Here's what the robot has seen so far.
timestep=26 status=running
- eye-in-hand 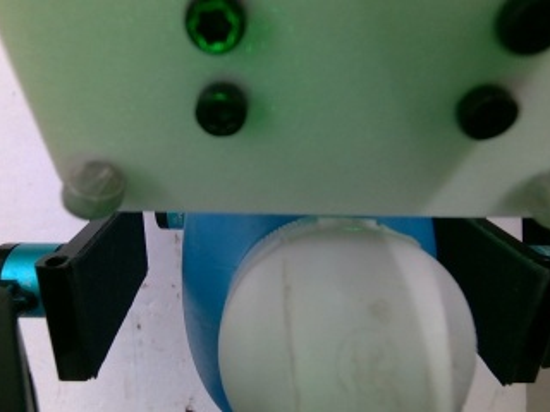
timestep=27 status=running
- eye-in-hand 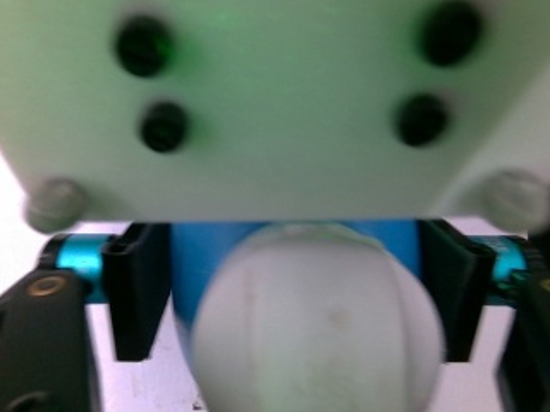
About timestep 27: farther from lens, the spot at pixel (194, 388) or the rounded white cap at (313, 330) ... The spot at pixel (194, 388)
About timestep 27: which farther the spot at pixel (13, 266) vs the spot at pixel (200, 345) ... The spot at pixel (13, 266)
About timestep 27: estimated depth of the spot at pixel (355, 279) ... 6.4 centimeters
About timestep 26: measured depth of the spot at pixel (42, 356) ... 27.6 centimeters
